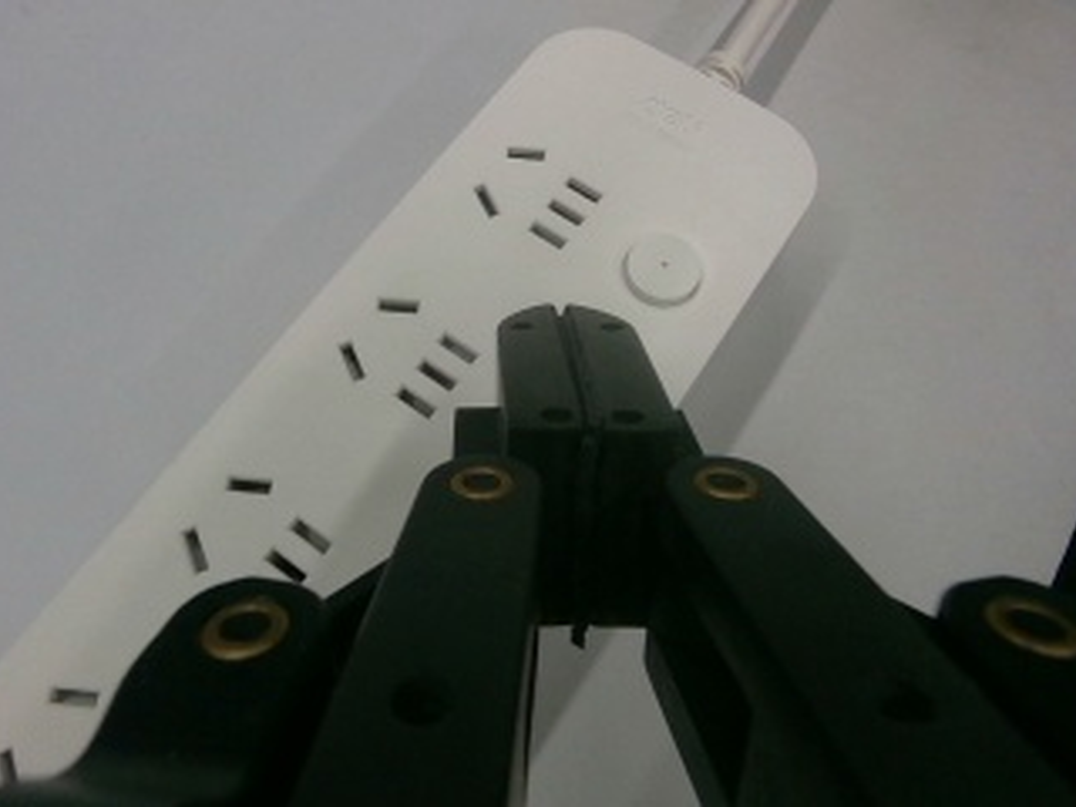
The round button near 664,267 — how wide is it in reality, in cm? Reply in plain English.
Edge to edge, the round button near 664,267 spans 1.5cm.
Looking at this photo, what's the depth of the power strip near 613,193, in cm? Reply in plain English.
The power strip near 613,193 has a depth from the camera of 14.7cm.
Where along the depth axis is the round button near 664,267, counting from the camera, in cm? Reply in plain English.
In this image, the depth of the round button near 664,267 is roughly 14.0cm.
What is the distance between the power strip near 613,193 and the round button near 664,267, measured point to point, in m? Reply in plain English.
A straight line from the power strip near 613,193 to the round button near 664,267 would be 0.020m long.
